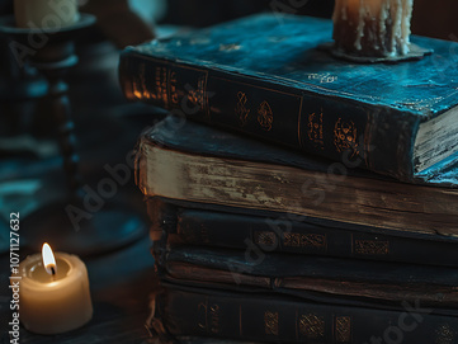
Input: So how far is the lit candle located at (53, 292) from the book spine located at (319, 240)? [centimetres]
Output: 17.6
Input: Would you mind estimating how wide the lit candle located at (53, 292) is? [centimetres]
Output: 4.5
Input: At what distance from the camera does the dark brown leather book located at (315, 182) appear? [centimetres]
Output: 61.7
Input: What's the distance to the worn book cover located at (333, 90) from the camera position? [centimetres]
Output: 61.0
